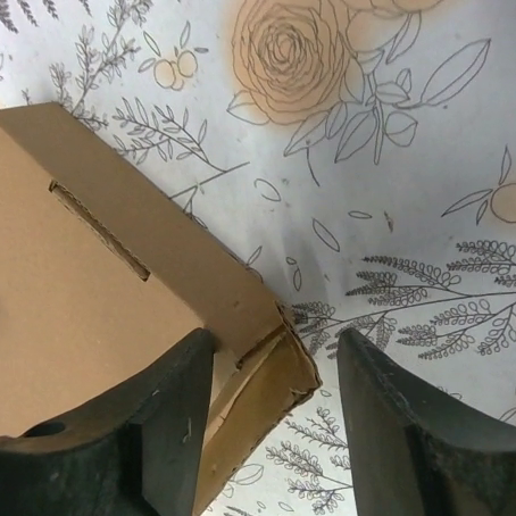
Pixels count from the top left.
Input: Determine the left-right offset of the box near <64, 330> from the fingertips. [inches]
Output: 3.2 in left.
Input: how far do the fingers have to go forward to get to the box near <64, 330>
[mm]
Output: Approx. 23 mm.
